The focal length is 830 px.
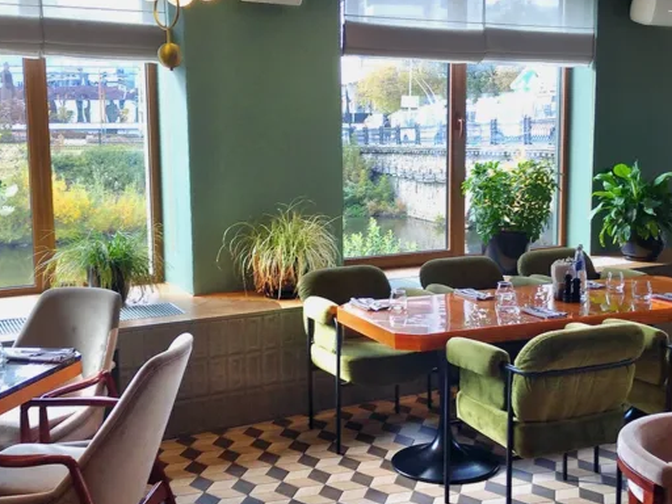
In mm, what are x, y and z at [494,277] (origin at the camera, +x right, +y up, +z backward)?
(974, -157, -5105)

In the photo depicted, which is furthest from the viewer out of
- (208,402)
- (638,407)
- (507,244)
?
(507,244)

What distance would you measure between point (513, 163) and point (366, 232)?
4.61 feet

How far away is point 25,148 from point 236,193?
4.30ft

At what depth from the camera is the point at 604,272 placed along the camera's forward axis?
5.29 metres

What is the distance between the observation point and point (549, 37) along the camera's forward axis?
6260 millimetres

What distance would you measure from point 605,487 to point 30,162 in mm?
3780

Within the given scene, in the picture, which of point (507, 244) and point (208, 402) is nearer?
point (208, 402)

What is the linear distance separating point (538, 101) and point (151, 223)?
321 cm

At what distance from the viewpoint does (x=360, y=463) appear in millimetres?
4262

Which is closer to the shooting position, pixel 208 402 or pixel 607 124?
pixel 208 402

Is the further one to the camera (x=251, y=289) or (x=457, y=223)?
(x=457, y=223)

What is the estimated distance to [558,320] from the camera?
3.92 metres

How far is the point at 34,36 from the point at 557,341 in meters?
3.42

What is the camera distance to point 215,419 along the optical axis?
479cm

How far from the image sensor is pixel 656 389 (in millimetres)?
3759

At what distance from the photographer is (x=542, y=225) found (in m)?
6.25

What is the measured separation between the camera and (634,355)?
3.38 meters

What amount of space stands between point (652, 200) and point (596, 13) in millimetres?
1536

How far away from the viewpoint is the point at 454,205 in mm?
6383

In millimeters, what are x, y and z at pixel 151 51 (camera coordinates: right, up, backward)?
(-1122, 1220, -5112)

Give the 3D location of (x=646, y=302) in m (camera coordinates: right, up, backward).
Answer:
(1.61, -0.26, -4.29)

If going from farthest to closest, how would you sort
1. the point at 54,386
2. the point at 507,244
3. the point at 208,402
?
1. the point at 507,244
2. the point at 208,402
3. the point at 54,386
